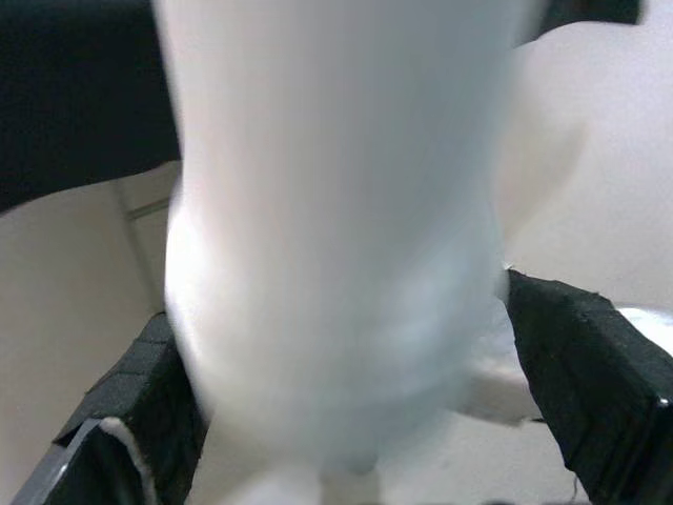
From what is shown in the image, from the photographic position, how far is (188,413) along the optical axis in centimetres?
7.3

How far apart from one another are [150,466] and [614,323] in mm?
80

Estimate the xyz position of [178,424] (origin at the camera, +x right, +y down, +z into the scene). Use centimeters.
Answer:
(-2.7, 2.9, 7.1)

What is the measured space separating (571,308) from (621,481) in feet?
0.089

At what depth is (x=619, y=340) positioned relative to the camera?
0.219ft

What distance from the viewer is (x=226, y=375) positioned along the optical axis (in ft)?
0.235

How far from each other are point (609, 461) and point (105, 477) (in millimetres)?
75

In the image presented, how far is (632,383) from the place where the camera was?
2.39 inches

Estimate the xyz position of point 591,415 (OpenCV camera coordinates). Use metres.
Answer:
(0.041, 0.027, 0.069)

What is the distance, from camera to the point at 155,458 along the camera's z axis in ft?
0.223

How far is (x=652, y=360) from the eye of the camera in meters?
0.063

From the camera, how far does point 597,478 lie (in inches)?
2.65

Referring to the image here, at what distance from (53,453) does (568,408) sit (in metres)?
0.082

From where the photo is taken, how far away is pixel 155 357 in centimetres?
6.8

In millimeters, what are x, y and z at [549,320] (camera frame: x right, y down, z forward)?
(40, 13, 80)

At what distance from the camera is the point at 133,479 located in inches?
2.53
